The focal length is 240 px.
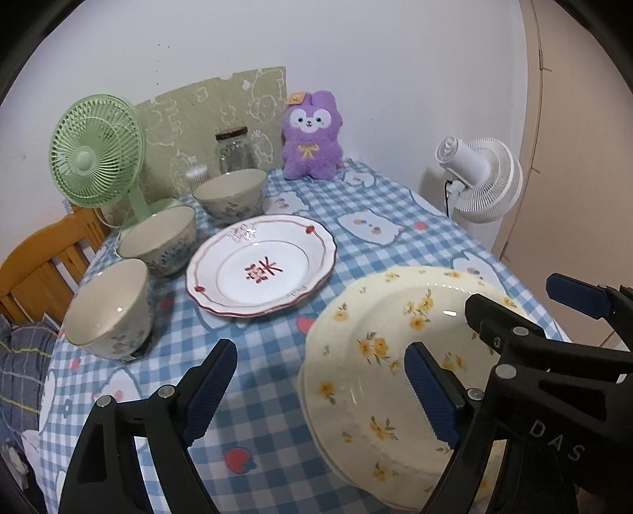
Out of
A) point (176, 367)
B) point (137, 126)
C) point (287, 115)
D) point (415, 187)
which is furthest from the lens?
point (415, 187)

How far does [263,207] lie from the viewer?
0.426 metres

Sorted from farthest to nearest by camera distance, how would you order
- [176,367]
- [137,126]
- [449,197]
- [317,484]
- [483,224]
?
1. [483,224]
2. [449,197]
3. [137,126]
4. [176,367]
5. [317,484]

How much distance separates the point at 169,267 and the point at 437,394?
1.009 ft

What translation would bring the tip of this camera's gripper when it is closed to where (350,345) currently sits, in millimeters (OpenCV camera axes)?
(22, 15, 38)

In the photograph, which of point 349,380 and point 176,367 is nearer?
point 349,380

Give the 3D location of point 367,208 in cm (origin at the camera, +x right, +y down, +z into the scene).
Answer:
(8.2, -11.5, 39.8)

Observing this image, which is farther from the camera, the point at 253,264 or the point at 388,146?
the point at 388,146

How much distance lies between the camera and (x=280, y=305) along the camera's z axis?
21.0 cm

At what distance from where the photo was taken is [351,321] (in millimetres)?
182

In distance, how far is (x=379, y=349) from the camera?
184mm

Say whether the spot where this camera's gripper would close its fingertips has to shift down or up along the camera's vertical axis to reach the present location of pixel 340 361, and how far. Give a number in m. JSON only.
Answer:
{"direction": "down", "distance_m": 0.022}

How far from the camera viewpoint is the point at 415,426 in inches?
5.60

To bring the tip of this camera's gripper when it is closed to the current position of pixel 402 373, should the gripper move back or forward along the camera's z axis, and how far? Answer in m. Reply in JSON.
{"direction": "forward", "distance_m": 0.042}

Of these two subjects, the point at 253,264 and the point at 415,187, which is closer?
the point at 253,264

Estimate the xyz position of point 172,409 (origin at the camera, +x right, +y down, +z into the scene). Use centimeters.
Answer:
(-4.9, 4.5, 6.2)

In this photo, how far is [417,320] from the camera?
200 mm

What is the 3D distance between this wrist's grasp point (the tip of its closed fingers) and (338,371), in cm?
3.6

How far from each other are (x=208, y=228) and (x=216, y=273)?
0.149m

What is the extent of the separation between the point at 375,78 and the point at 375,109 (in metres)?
0.097

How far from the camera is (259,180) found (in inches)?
15.02

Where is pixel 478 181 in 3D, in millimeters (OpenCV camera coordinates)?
(461, -275, 558)

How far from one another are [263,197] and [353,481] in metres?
0.374

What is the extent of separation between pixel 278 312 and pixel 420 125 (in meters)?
0.718

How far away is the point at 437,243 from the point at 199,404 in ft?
1.084

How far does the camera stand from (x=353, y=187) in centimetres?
45.4

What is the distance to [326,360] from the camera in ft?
0.516
